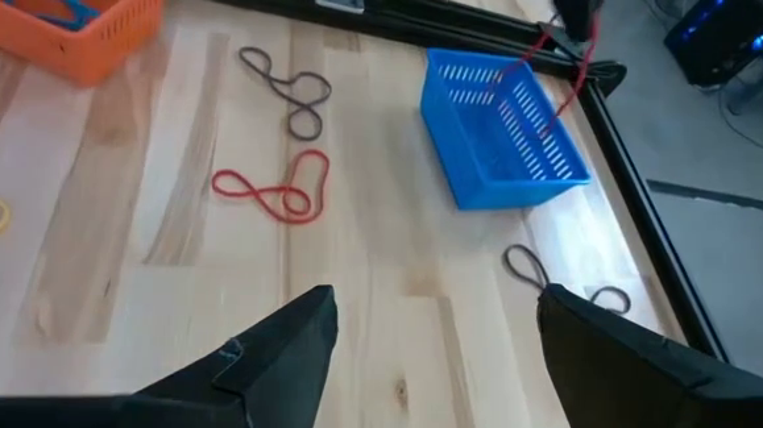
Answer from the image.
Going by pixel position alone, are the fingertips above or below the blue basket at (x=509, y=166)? below
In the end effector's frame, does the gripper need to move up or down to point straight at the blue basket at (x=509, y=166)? down
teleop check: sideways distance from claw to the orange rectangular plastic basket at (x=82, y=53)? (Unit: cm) left: 22.5 cm
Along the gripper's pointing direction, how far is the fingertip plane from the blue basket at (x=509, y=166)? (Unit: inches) about 12.9 in
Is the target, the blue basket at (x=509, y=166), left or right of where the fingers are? right
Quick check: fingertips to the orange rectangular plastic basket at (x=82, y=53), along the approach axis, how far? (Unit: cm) about 21.1 cm
